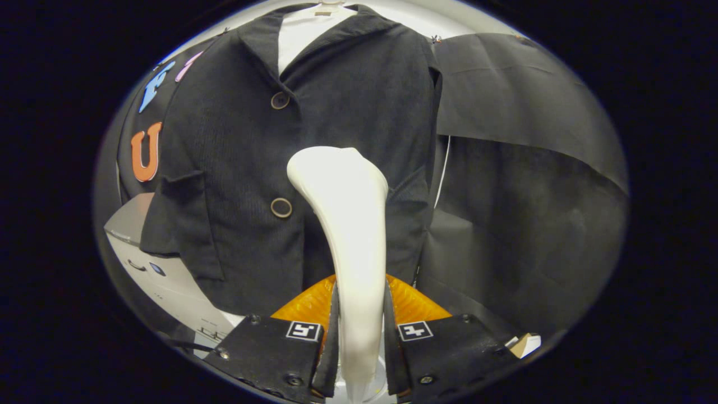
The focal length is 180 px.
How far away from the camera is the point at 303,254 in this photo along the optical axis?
19.7 cm

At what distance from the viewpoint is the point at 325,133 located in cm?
17.2

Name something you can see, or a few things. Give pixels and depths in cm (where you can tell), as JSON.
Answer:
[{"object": "grey box", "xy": [162, 269]}, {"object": "black jacket", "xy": [235, 157], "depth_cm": 14.1}, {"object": "white garment steamer", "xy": [348, 224], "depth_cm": 12.3}]

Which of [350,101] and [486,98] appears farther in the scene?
[486,98]

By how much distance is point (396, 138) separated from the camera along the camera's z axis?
0.20m

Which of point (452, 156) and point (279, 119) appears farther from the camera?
point (452, 156)

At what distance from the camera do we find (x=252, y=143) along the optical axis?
0.473 ft

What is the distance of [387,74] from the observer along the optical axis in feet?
0.56

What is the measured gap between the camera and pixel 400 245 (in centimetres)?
24.7

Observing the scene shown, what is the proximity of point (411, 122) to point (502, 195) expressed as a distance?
54.6cm

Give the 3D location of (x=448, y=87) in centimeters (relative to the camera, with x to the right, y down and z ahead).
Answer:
(37.9, -60.1, 57.1)

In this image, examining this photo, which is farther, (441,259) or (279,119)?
(441,259)

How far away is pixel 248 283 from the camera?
169mm

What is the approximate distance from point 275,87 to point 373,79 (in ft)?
0.38

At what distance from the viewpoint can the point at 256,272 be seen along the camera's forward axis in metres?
0.17

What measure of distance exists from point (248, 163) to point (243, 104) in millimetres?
76

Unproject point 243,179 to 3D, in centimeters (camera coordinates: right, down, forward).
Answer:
(-12.2, -2.9, 15.1)

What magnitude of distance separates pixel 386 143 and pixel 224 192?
0.632 ft
